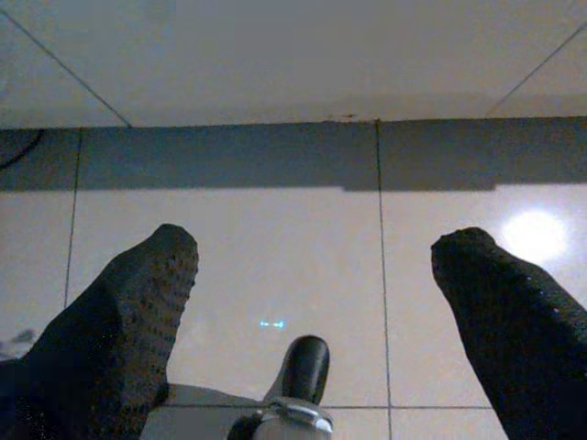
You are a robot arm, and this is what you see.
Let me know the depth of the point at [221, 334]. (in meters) Roughly 0.639 meters.
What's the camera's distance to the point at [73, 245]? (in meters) The camera is 0.681 meters from the point at [73, 245].
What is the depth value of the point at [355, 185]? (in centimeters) 67.0 centimeters, roughly.
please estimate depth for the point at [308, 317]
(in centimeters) About 63.4 centimeters from the camera.
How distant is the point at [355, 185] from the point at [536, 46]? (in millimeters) ~329 millimeters
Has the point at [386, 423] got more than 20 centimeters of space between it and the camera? Yes
